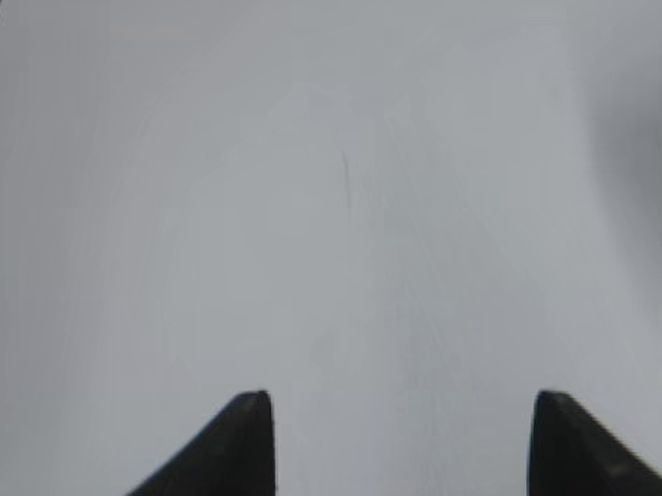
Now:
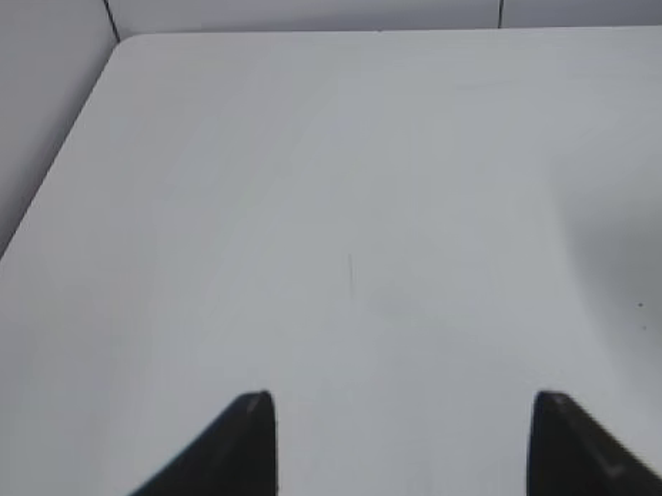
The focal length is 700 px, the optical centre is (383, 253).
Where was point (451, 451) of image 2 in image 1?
[460, 393]
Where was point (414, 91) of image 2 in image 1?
out of view
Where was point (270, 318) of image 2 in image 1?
[263, 243]
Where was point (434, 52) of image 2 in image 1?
out of view
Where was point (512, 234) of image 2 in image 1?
[528, 129]
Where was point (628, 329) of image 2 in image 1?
[650, 248]
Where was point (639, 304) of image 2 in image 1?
out of view
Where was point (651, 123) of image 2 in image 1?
out of view
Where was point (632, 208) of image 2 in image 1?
out of view
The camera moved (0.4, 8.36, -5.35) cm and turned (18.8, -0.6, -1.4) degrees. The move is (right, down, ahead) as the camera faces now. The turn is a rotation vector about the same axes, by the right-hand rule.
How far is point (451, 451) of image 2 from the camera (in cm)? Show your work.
In image 1: (460, 393)
Lens distortion: small
Without the rotation = (460, 393) rotated by (-18.8, 0.6, 1.4) degrees = (471, 662)
Parallax in y = 662 - 451 = 211 px
Pixels from centre = 662 - 253 = 409 px
Depth = (focal length * move down - pixels from centre * move ahead) / parallax = (700 * 8.36 - 409 * (-5.35)) / 211 = (5852 - (-2188.15)) / 211 = 8040.15 / 211 = 38.1 cm
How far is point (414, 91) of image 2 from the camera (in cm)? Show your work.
In image 1: out of view, so can't triangulate
Depth ≈ 61.9 cm
